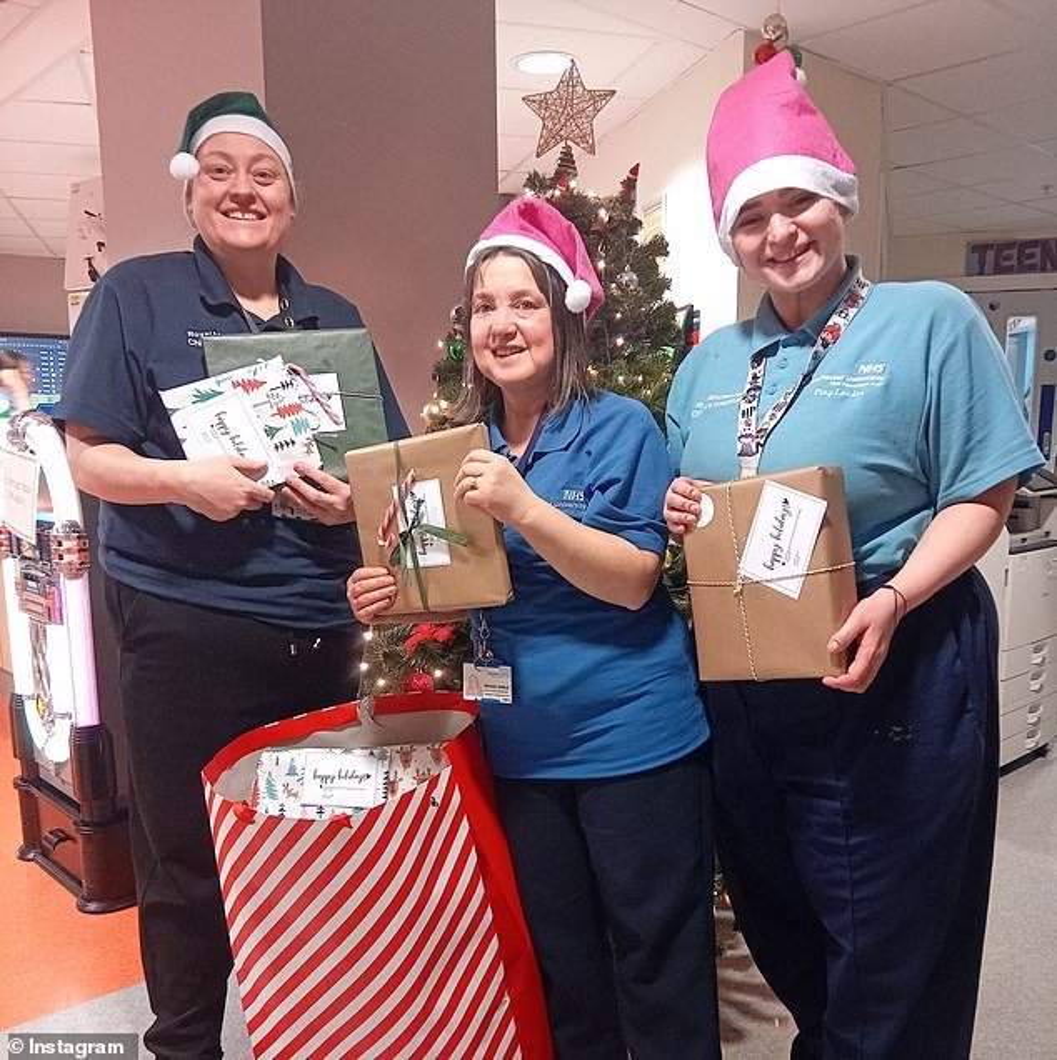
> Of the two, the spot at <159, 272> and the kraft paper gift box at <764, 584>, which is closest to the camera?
The kraft paper gift box at <764, 584> sits closer.
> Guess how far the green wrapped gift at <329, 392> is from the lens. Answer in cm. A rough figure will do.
That's 261 centimeters.
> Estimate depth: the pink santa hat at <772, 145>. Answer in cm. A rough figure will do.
236 centimeters or so.
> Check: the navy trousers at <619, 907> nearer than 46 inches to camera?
nope
